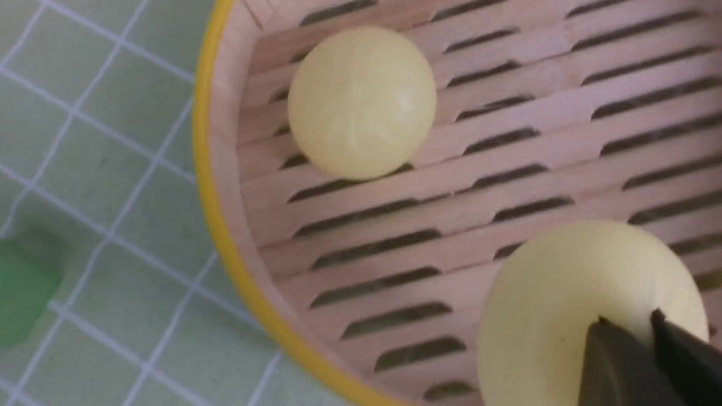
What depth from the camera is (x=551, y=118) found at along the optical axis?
0.801 ft

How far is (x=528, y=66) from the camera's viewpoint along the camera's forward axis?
251 mm

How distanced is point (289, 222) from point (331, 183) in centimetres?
2.3

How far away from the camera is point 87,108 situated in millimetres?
312

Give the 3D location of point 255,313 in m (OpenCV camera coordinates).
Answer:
(-0.035, 0.037, 0.209)

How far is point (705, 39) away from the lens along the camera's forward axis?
0.24m

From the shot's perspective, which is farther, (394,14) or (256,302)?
(394,14)

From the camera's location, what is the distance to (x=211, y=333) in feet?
0.92

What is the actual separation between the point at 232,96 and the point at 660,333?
193 millimetres

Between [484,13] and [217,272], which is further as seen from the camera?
[217,272]

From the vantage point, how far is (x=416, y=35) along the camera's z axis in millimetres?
261

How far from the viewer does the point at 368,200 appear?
0.25m

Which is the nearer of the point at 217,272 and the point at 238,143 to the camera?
the point at 238,143

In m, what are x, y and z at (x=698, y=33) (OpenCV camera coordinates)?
(0.129, -0.065, 0.240)

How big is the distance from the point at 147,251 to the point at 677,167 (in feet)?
0.74

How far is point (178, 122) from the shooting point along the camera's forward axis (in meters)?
0.30

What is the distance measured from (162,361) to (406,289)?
0.390ft

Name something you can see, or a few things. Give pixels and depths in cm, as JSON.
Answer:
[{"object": "resting bun", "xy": [362, 101], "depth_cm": 22.5}]
